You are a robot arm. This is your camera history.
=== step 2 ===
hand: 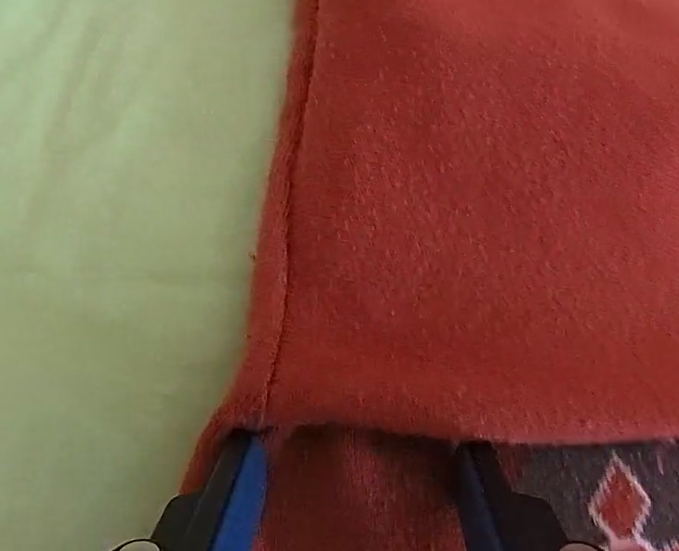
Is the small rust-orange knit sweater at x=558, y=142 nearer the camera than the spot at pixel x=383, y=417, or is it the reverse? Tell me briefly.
The spot at pixel x=383, y=417 is nearer the lens.

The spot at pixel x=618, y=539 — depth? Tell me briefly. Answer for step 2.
Approximately 116 mm.

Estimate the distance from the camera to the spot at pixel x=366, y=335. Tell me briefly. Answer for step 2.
Close to 117 mm.

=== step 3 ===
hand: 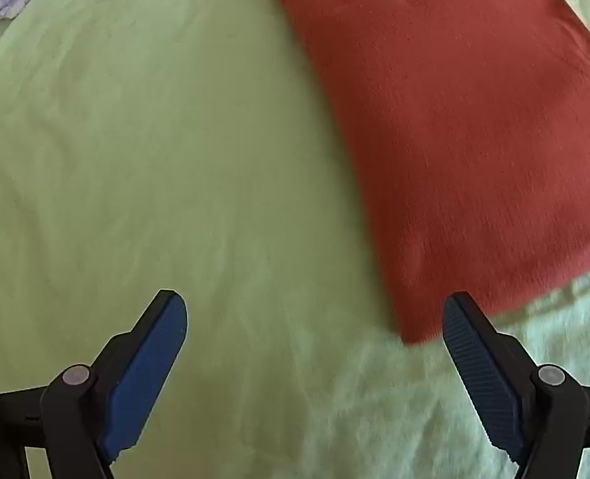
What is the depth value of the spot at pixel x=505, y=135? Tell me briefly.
Estimated at 180 mm.

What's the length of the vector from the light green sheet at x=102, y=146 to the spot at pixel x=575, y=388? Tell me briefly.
Approximately 266 mm.

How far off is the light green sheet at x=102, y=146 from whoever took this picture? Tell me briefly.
Its depth is about 229 mm.

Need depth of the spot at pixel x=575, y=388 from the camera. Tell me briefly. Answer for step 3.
About 64 mm from the camera.

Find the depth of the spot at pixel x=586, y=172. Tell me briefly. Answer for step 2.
Maybe 133 mm.

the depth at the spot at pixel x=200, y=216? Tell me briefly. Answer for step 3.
Roughly 210 mm from the viewpoint.

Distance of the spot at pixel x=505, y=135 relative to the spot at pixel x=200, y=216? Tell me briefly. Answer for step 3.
It's about 172 mm.

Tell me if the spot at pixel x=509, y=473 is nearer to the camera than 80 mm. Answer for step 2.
no

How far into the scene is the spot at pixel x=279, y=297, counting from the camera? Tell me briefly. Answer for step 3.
That's 193 mm.

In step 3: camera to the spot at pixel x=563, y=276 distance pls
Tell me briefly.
It's roughly 167 mm from the lens.

